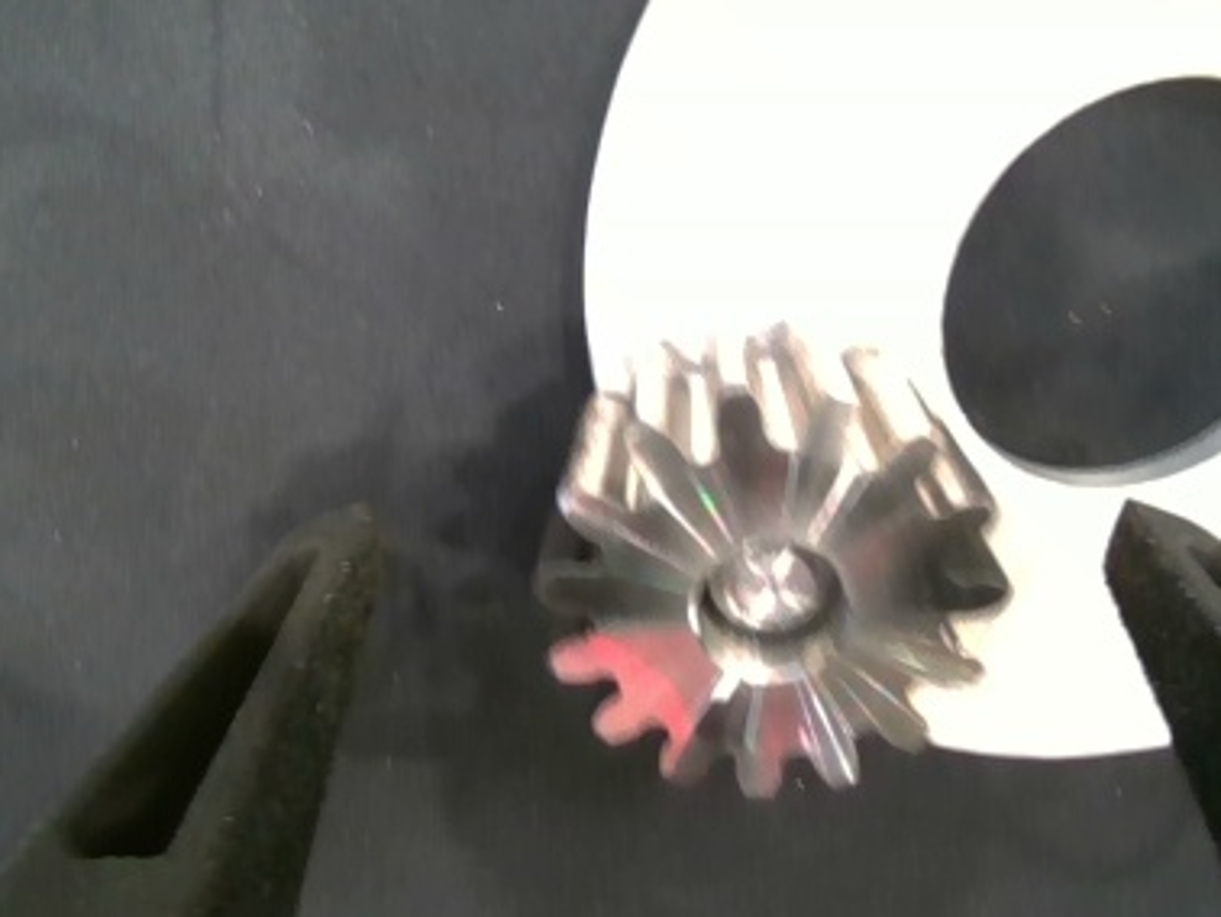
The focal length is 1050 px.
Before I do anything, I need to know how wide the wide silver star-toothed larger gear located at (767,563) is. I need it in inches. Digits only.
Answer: 1.6
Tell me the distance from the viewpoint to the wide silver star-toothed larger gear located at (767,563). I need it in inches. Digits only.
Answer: 4.2
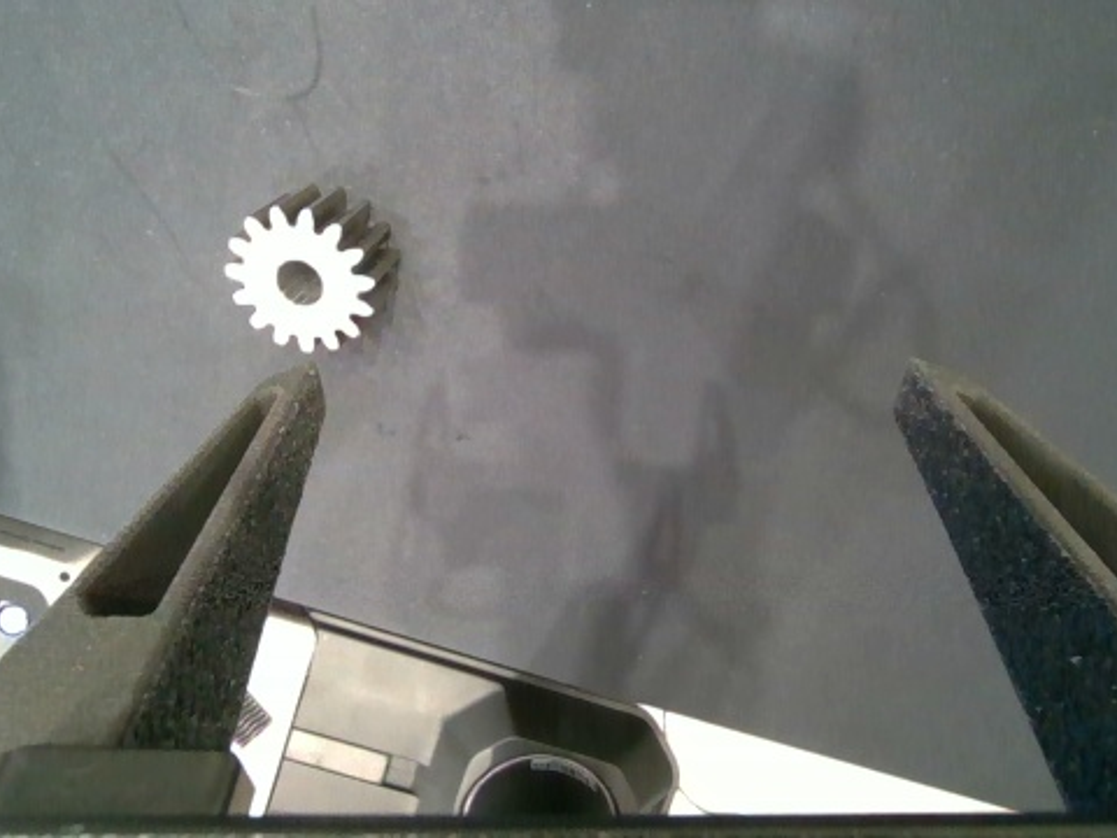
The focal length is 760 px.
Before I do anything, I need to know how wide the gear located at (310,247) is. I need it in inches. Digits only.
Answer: 1.9
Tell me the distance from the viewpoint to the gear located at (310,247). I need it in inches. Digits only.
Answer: 9.4
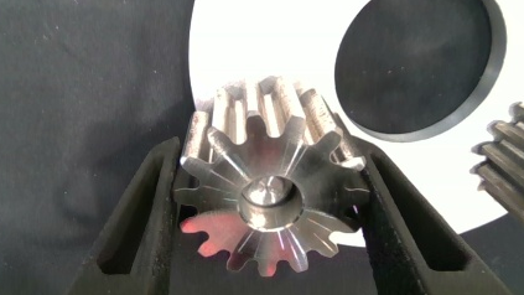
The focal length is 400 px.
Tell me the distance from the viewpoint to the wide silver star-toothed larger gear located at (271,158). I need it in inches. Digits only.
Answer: 3.8
